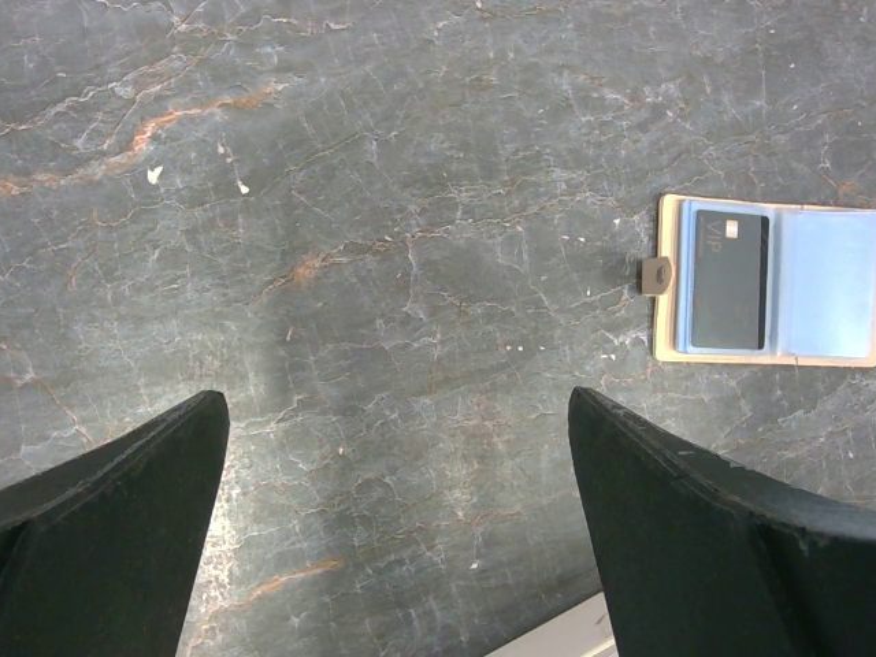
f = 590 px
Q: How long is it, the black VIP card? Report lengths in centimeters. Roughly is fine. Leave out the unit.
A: 9
